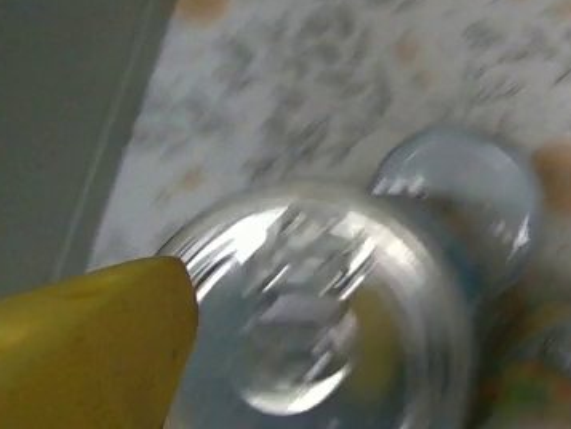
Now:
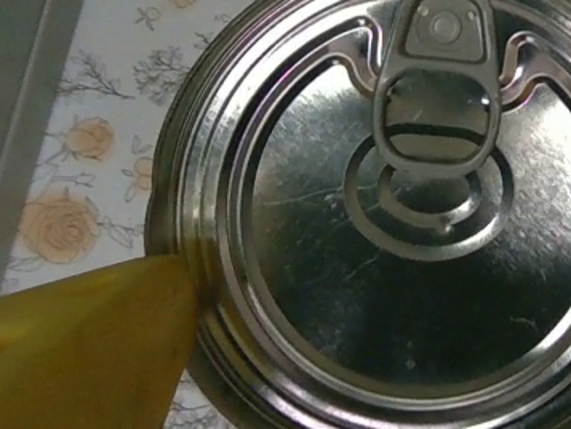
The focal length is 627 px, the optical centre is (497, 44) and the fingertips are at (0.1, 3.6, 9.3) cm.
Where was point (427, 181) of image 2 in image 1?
[285, 353]
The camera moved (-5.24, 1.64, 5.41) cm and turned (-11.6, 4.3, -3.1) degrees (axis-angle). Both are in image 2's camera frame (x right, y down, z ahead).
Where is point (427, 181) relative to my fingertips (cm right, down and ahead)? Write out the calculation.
Same point in image 1: (285, 353)
Lens distortion: small
Corrected for the turn = (285, 353) rotated by (11.6, -4.3, 3.1) degrees = (236, 202)
Parallax in x = 236 - 427 = -191 px
Pixels from centre = 236 - 497 = -261 px
Depth = (focal length · move right - pixels from centre · move ahead) / parallax = (627 · (-5.24) - (-261) · 5.41) / (-191) = (-3285.48 - (-1412.01)) / (-191) = -1873.47 / (-191) = 9.8 cm
Right of the camera = (x - centre x) · depth / focal length = (427 - 497) · 9.8 / 627 = -1.1 cm
Down from the camera = (y - centre y) · depth / focal length = (181 - 44) · 9.8 / 627 = 2.1 cm
Offset = (right, down, depth) - fingertips = (-1.1, 2.1, 9.8) - (0.1, 3.6, 9.3) = (-1.2, -1.5, 0.5) cm
Between the fingers? maybe
